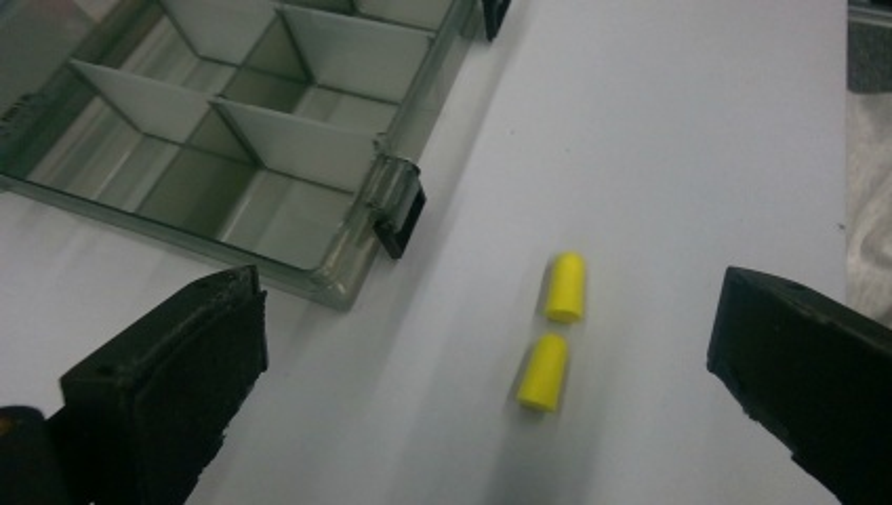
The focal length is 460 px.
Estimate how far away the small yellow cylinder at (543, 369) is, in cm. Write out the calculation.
Real span: about 2.5 cm
Endpoints: (536, 409), (551, 333)
Apparent span = sqrt((551 - 536)^2 + (409 - 333)^2) = 77 px
Depth = focal length * real span / apparent span = 460 * 2.5 / 77 = 14.9 cm
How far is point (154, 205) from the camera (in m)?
0.146
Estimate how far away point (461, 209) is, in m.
0.185
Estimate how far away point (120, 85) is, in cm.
17.2
